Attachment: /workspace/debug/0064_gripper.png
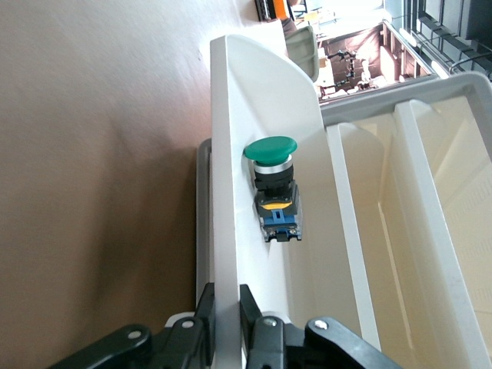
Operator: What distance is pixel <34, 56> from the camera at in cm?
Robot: About 16.7 centimetres
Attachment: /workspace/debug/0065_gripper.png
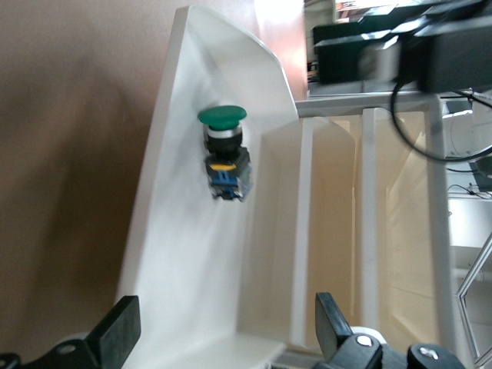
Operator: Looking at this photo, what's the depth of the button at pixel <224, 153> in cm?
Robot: About 25.9 centimetres
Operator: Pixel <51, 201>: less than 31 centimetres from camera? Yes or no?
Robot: Yes
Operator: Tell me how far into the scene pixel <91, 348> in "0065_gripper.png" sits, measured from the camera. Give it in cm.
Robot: About 10.9 centimetres
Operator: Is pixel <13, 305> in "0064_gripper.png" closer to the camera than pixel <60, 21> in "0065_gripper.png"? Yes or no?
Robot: Yes
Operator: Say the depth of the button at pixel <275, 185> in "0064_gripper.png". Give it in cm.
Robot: About 22.8 centimetres
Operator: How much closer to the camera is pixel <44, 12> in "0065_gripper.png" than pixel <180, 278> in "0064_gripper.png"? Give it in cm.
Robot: 7.5 centimetres
